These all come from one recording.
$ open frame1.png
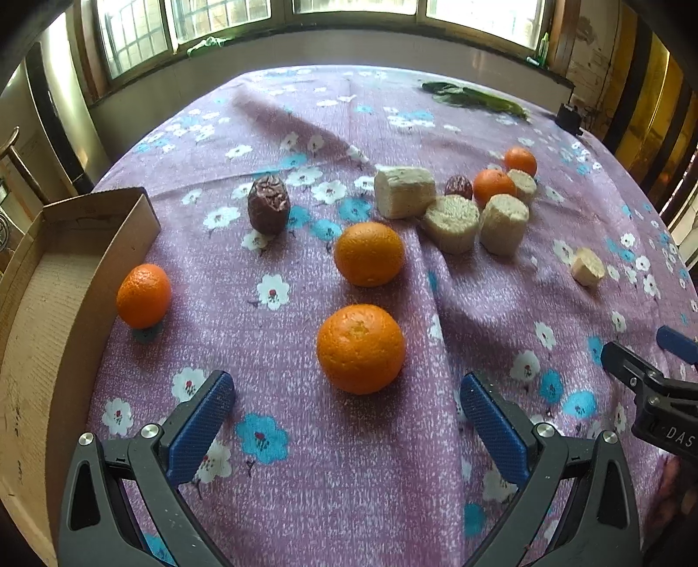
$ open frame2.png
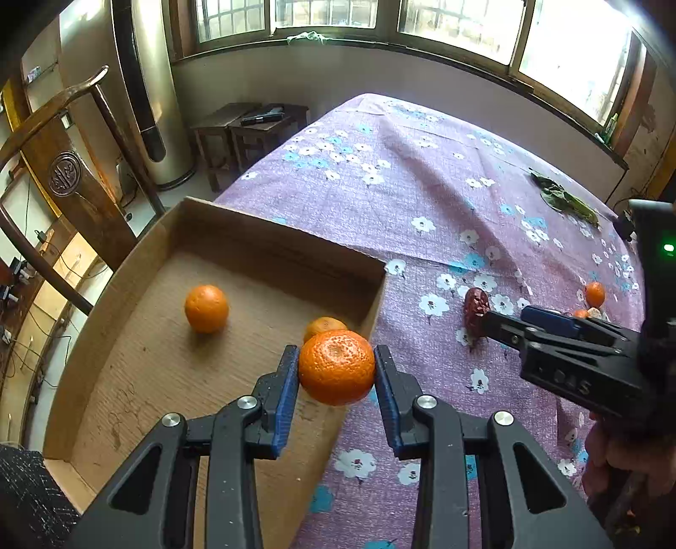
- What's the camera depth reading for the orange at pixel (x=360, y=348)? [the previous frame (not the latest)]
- 9.1 centimeters
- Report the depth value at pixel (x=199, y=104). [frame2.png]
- 124.3 centimeters
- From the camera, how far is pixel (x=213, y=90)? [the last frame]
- 114.7 centimeters
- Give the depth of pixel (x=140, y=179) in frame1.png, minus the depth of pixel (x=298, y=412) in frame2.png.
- 4.4 centimeters
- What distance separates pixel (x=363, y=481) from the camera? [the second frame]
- 14.2 centimeters
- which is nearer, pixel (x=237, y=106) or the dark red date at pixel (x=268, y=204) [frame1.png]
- the dark red date at pixel (x=268, y=204)
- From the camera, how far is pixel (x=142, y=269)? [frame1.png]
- 11.3 centimeters
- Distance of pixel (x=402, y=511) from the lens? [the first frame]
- 7.9 centimeters
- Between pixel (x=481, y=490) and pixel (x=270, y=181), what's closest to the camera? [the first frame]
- pixel (x=481, y=490)
